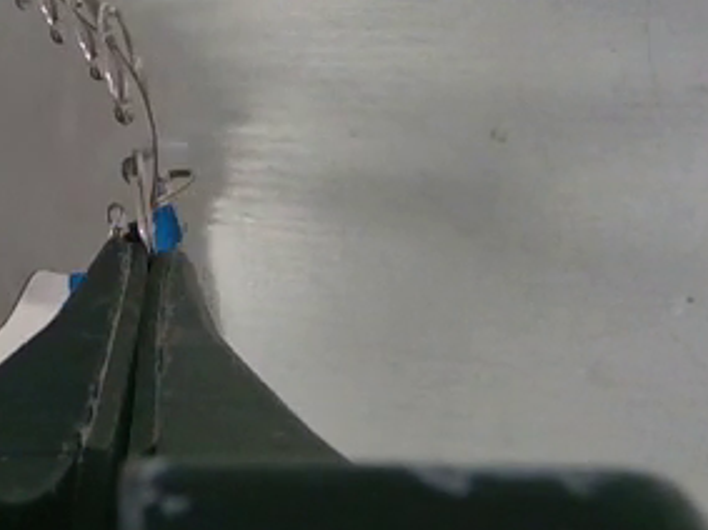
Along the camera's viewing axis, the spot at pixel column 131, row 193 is 7 in out.
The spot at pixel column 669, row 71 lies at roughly 8 in from the camera.
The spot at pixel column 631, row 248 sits 8 in from the camera.
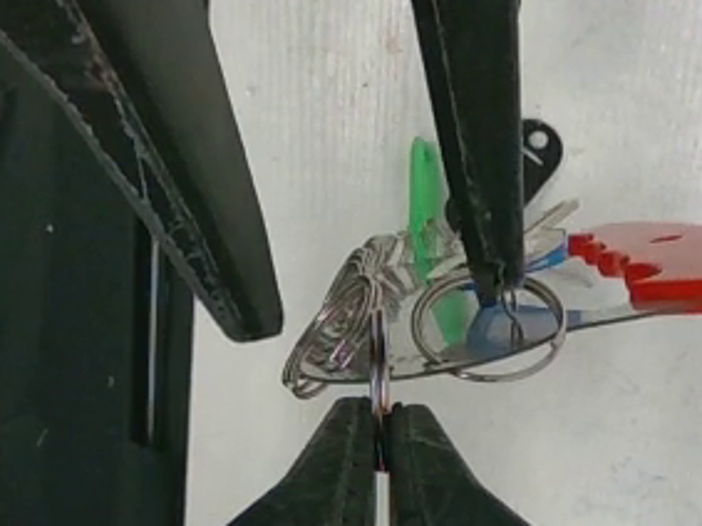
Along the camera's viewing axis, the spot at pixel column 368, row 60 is 13 in out.
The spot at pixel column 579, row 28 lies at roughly 13 in from the camera.
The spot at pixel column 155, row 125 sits 4 in from the camera.
